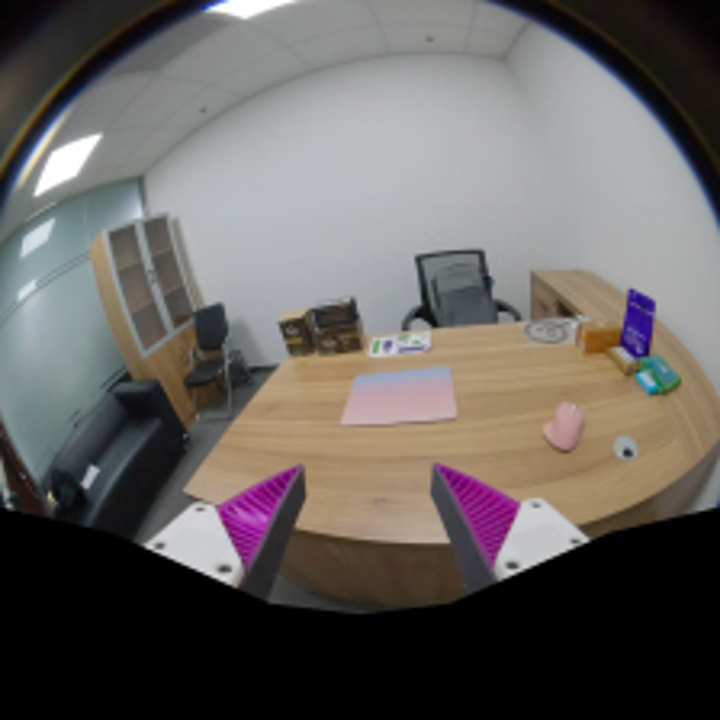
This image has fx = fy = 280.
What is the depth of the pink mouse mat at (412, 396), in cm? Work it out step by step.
Actual span ≈ 25.1 cm
Edges: (350, 402), (452, 393)
Span in the image = sqrt((452 - 350)^2 + (402 - 393)^2) = 102 px
Depth = focal length * actual span / span in the image = 280 * 25.1 / 102 = 68.9 cm
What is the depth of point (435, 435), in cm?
53.3
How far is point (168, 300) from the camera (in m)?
2.024
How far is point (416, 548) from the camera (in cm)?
34.7
